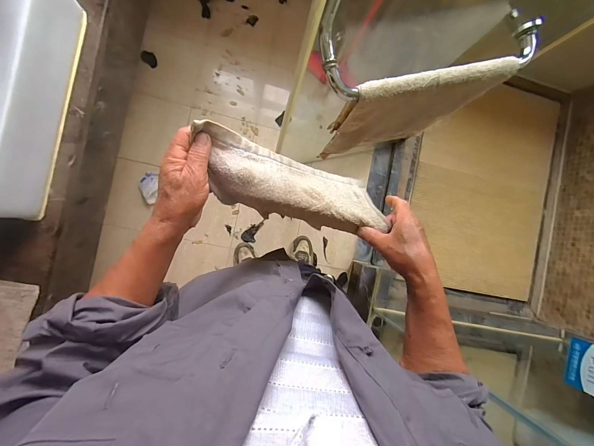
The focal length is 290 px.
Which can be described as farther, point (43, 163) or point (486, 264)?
point (486, 264)

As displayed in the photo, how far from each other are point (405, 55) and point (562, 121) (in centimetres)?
101.7

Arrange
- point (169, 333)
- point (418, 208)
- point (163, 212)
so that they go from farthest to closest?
point (418, 208)
point (163, 212)
point (169, 333)

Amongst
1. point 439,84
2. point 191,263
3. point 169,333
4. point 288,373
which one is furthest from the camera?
point 191,263

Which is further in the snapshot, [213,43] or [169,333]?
[213,43]

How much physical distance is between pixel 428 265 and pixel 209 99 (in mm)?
1388

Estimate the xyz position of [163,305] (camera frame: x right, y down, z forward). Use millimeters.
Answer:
(-180, 112, 388)

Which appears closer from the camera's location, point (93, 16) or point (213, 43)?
point (93, 16)

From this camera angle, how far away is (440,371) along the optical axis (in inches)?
15.13

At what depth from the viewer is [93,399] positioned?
0.18 meters

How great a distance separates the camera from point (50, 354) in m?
0.30

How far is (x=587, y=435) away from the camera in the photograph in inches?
53.88

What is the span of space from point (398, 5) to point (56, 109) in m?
1.27

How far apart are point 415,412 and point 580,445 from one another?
6.679 ft

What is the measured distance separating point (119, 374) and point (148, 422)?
0.158ft

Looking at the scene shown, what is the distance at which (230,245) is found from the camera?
1405 mm

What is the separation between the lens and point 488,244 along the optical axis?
1.54 meters

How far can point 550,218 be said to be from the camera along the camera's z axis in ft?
5.05

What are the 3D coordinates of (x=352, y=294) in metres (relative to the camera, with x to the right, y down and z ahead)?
(0.283, 0.364, 1.439)

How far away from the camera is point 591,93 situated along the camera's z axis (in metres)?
1.41

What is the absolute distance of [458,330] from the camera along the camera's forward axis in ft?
4.77

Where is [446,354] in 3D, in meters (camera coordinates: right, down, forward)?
(0.209, 0.183, 0.390)

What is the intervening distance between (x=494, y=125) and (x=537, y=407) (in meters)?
1.56
